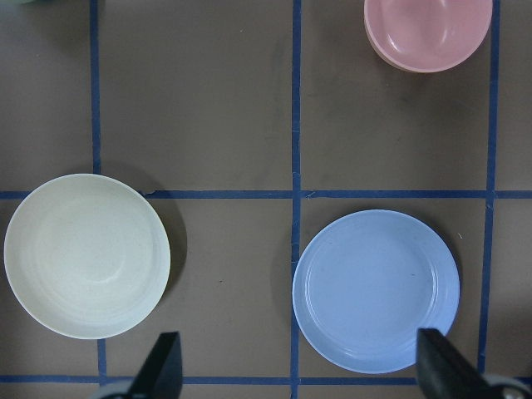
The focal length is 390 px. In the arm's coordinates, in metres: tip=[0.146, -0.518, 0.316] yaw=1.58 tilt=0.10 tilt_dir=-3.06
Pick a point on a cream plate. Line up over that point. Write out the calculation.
Cream plate: pixel (87, 255)
Where the gripper would land: (280, 242)
Error right in the image ≈ -0.240 m
Error up in the image ≈ -0.009 m
Image right, in the arm's axes = (cos(yaw), sin(yaw)) = (cos(1.58), sin(1.58)) = (-0.009, 1.000)
Image up, in the arm's axes = (-sin(yaw), cos(yaw)) = (-1.000, -0.009)
Move = error right * image right + error up * image up = -0.240 * (-0.009, 1.000) + (-0.009) * (-1.000, -0.009) = (0.011, -0.240) m
New position = tip + move = (0.146, -0.518) + (0.011, -0.240) = (0.157, -0.758) m
Length of the move = sqrt(0.011^2 + (-0.240)^2) = 0.240 m
Lined up already (within 0.02 m)? 0.240 >= 0.02, so no
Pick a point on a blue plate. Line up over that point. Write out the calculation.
Blue plate: pixel (376, 291)
Where the gripper would land: (280, 242)
Error right in the image ≈ 0.118 m
Error up in the image ≈ -0.064 m
Image right, in the arm's axes = (cos(yaw), sin(yaw)) = (cos(1.58), sin(1.58)) = (-0.009, 1.000)
Image up, in the arm's axes = (-sin(yaw), cos(yaw)) = (-1.000, -0.009)
Move = error right * image right + error up * image up = 0.118 * (-0.009, 1.000) + (-0.064) * (-1.000, -0.009) = (0.063, 0.119) m
New position = tip + move = (0.146, -0.518) + (0.063, 0.119) = (0.209, -0.399) m
Length of the move = sqrt(0.063^2 + 0.119^2) = 0.135 m
Lined up already (within 0.02 m)? 0.135 >= 0.02, so no
